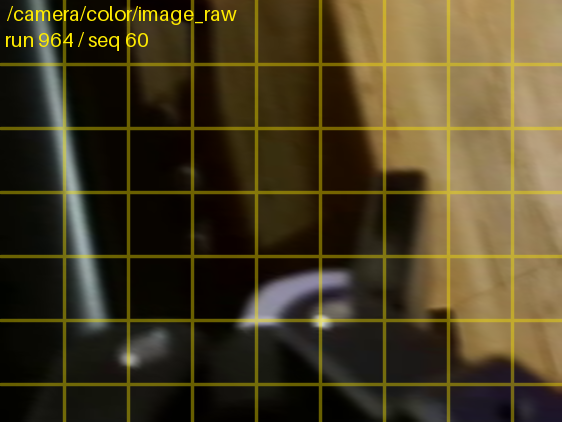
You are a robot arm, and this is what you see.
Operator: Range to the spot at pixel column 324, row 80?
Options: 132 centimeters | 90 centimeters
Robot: 132 centimeters
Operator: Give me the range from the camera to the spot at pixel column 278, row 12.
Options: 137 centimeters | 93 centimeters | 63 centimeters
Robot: 137 centimeters
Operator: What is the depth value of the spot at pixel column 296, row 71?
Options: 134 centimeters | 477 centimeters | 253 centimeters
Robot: 134 centimeters
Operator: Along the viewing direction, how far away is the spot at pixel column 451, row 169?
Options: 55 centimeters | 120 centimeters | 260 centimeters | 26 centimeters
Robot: 120 centimeters
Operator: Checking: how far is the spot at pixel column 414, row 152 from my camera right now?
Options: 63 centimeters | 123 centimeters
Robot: 123 centimeters
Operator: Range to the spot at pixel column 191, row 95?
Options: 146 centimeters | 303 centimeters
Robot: 146 centimeters
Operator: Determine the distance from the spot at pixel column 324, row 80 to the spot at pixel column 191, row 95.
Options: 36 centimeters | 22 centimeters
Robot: 22 centimeters
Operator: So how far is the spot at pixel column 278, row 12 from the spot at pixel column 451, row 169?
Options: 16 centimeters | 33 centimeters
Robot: 33 centimeters
